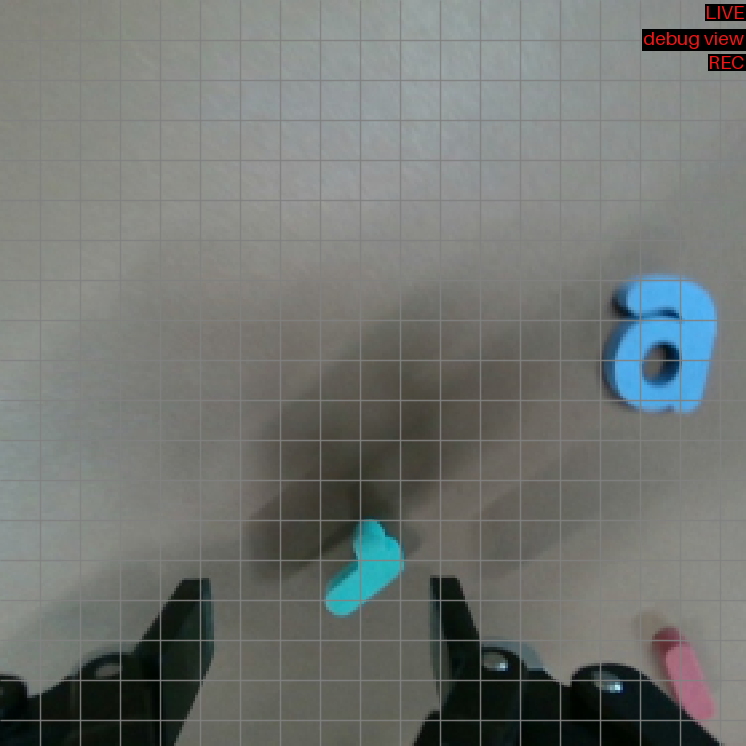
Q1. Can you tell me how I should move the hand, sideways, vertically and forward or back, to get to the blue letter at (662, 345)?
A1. Right by 3.5 inches, up by 2.8 inches, back by 0.1 inches.

